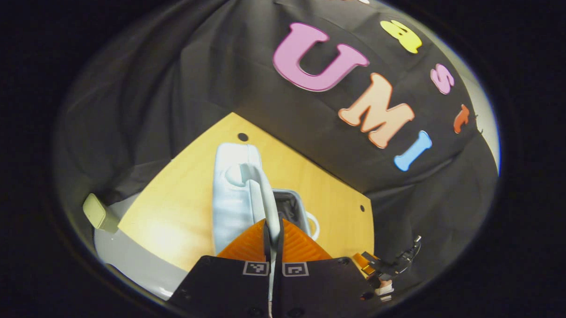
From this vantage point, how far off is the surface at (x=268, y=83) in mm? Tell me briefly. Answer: Along the camera's viewing axis, the surface at (x=268, y=83) is 561 mm out.
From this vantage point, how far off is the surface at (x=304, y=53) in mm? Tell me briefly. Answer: Along the camera's viewing axis, the surface at (x=304, y=53) is 434 mm out.
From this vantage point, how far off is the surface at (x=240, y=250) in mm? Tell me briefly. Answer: Along the camera's viewing axis, the surface at (x=240, y=250) is 82 mm out.
